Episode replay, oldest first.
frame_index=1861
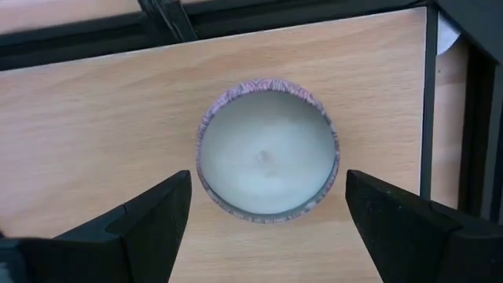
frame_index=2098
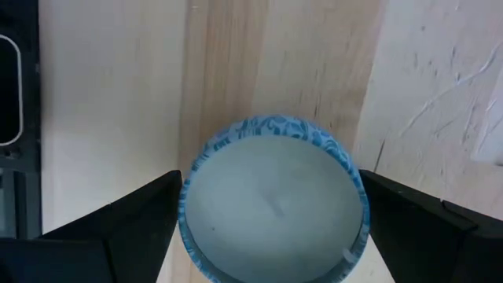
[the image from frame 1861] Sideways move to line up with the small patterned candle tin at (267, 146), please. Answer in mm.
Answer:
About 3 mm to the left, I think.
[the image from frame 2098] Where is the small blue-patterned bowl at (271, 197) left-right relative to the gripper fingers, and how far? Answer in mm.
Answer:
Maybe 3 mm to the left.
